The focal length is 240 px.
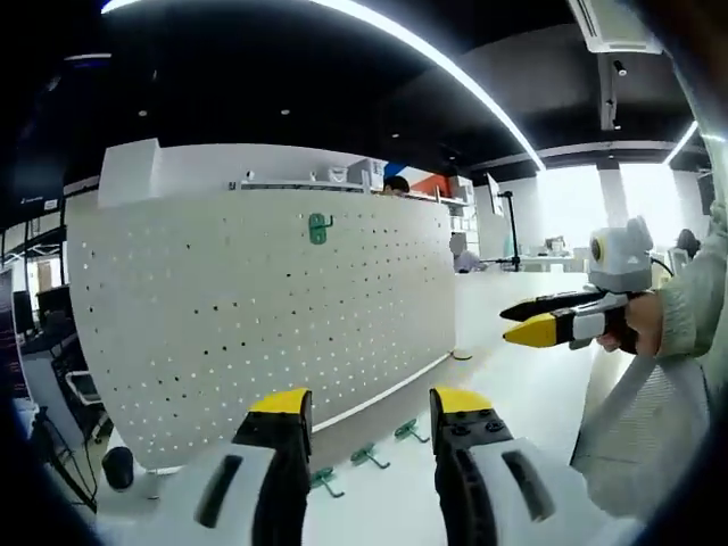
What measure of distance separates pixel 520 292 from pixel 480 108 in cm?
287.4

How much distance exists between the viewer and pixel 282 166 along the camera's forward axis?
2.619 metres

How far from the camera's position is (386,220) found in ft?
1.338

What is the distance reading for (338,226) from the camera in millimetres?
349

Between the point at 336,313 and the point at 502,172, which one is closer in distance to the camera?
the point at 336,313

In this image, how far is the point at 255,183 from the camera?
1993 mm

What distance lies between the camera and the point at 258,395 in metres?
0.275

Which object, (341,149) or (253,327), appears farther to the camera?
(341,149)

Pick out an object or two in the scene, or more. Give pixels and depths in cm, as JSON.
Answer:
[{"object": "white pegboard", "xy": [228, 306], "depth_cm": 25.4}, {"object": "white table", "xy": [502, 375], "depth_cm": 41.5}]

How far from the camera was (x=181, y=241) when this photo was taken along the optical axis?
21.3 centimetres

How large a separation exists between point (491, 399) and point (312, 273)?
0.370 metres

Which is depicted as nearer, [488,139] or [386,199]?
[386,199]

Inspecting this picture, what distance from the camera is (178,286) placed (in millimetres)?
213

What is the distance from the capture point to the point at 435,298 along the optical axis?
50.8 cm

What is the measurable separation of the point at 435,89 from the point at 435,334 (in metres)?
2.873

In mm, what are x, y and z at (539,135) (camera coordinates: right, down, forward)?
(3083, -2559, 2938)

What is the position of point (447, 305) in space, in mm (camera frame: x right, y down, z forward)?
(186, 64, 544)

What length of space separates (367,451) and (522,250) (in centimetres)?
445.4
